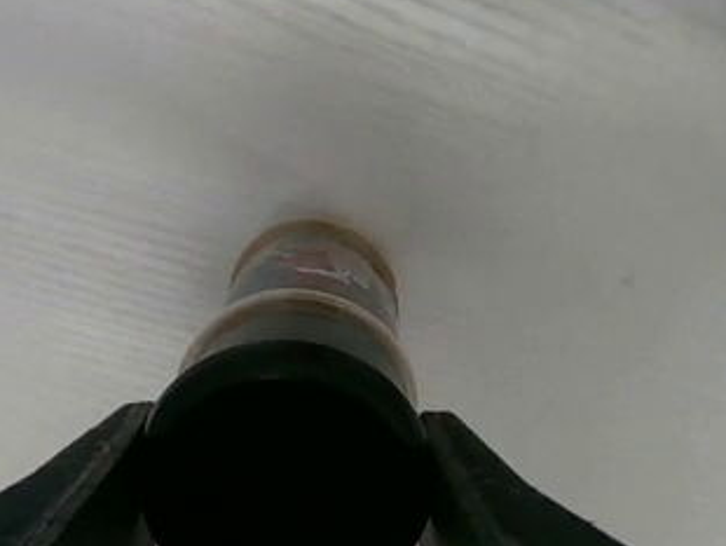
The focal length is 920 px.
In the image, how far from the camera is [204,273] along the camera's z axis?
23.0 centimetres

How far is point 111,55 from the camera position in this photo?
21.7cm

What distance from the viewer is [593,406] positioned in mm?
244

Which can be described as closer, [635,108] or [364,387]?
[364,387]

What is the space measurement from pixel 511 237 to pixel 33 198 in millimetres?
119

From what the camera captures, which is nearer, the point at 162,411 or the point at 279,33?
the point at 162,411

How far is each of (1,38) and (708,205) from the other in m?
0.18

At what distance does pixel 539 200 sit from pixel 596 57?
0.119ft

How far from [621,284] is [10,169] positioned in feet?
0.51

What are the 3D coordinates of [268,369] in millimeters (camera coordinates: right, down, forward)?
(-12, 12, 116)

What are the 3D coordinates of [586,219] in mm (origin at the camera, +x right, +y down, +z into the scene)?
(56, -13, 233)

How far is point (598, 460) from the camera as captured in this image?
0.25 m

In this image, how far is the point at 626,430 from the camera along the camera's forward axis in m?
0.25

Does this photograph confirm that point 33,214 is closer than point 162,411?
No

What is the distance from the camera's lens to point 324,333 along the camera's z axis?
126 mm

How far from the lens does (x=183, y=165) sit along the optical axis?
0.735 ft

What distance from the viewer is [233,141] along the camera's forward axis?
22.4 centimetres

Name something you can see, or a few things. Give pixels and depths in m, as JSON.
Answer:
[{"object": "small dark jar", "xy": [312, 296], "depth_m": 0.149}]
